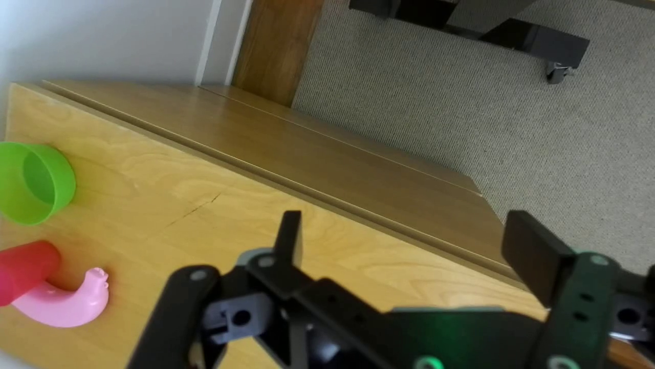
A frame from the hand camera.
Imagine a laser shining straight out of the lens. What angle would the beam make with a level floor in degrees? 71 degrees
